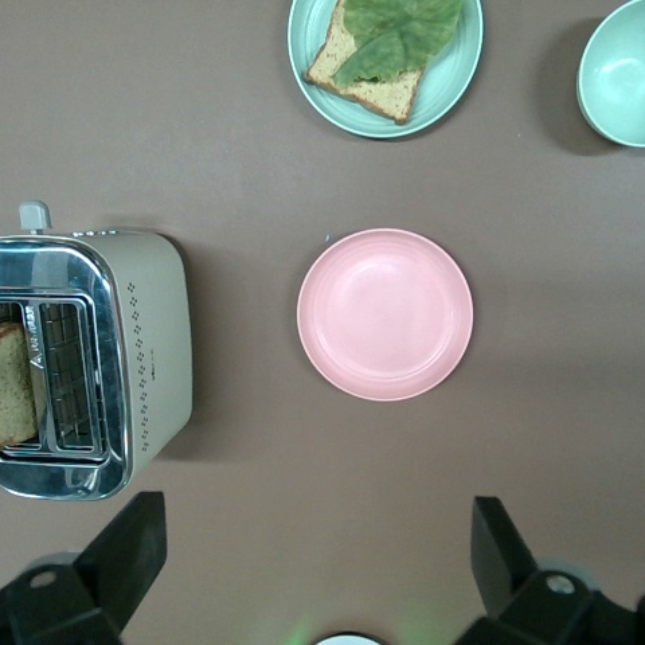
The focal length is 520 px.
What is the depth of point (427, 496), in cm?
65.2
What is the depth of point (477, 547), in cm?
14.5
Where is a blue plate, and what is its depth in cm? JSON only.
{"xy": [450, 70], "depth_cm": 54.2}
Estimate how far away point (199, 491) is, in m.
0.675
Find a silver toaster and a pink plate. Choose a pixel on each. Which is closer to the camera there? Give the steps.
Silver toaster: at (96, 296), depth ≈ 45.2 cm
Pink plate: at (384, 308), depth ≈ 60.7 cm
Comparison: 45.2 < 60.7
Closer to the camera: silver toaster
